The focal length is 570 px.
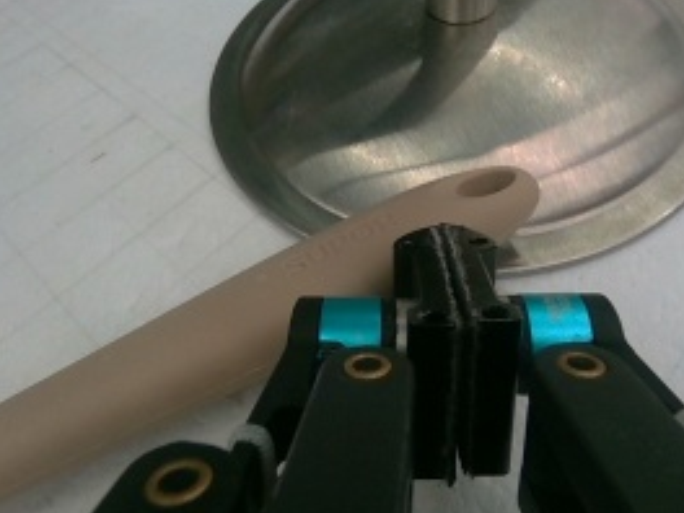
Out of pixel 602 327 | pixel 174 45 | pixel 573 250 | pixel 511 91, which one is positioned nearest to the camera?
pixel 602 327

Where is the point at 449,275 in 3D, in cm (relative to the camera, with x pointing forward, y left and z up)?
(8.0, -1.6, -0.3)

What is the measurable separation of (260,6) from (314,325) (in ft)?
0.49

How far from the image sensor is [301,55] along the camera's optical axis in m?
0.17

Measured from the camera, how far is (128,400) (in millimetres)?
87

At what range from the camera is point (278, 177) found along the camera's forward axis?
14.5 cm

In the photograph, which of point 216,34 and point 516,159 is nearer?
point 516,159

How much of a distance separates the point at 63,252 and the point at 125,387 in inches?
2.76

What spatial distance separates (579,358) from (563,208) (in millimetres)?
71

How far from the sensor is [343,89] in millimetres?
158

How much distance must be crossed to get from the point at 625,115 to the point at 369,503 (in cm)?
13.0

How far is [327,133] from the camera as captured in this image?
14.9 cm

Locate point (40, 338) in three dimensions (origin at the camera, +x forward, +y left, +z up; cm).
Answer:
(13.0, 6.7, -1.8)

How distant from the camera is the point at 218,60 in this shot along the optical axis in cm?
17.6

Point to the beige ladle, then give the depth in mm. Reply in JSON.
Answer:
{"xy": [156, 361], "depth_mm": 88}

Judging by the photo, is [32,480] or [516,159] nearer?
[32,480]

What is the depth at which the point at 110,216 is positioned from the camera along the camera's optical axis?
14.8 cm

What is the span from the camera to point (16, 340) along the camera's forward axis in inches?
5.14
